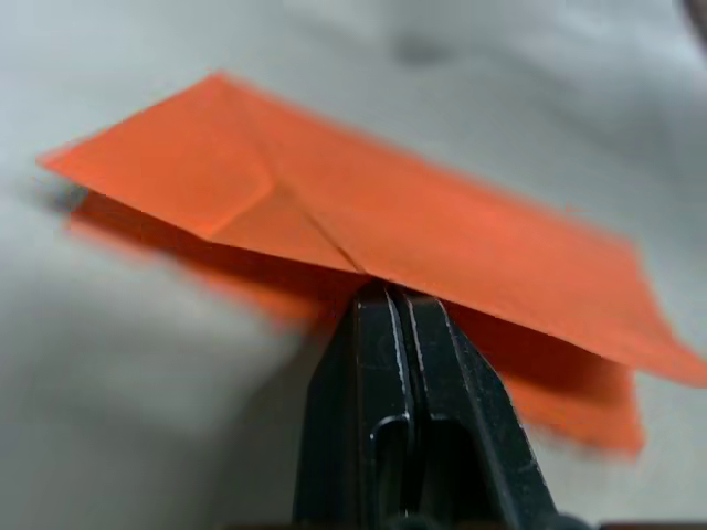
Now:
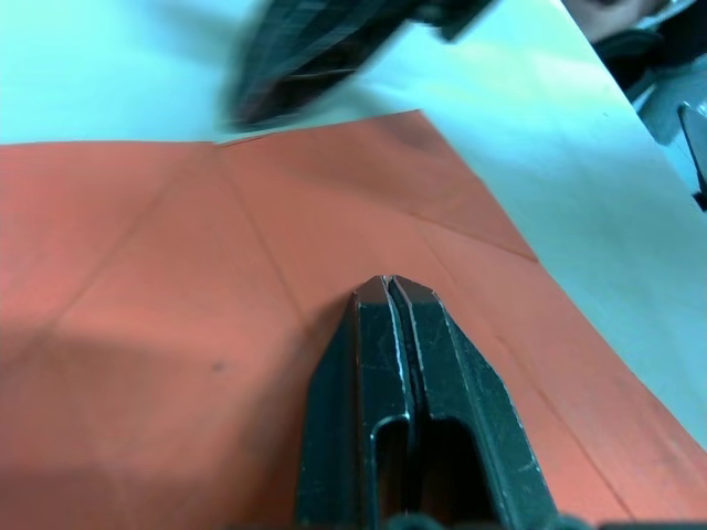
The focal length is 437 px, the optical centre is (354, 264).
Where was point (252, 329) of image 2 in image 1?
[431, 91]
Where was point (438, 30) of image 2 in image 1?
out of view
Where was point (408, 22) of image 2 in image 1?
out of view
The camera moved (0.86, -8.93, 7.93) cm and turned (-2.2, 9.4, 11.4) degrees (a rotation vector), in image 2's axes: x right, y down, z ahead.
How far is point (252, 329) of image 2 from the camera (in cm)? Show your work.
Same point in image 1: (431, 91)
Lens distortion: small
Corrected for the turn = (431, 91) rotated by (2.2, -9.4, -11.4) degrees = (322, 68)
Shift in y = 68 - 329 = -261 px
Pixels from centre = 68 - 264 = -196 px
Depth = (focal length × move down - pixels from centre × move ahead) / shift = (437 × (-8.93) - (-196) × 7.93) / (-261) = (-3902.41 - (-1554.28)) / (-261) = -2348.13 / (-261) = 9.0 cm
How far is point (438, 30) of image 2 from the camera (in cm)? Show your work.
Same point in image 1: out of view, so can't triangulate
Estimated depth ≈ 12.8 cm
